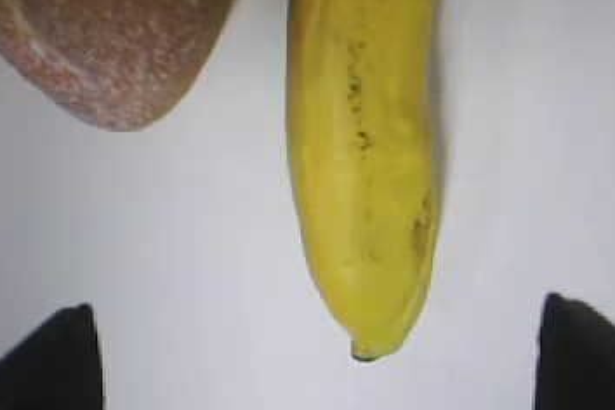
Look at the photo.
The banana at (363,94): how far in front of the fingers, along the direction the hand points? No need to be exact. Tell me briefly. Still 84 millimeters.
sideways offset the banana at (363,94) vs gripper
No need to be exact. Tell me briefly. 13 millimeters to the right, approximately.
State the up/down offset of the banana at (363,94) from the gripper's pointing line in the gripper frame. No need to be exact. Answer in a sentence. Moving 12 millimeters up aligns it.
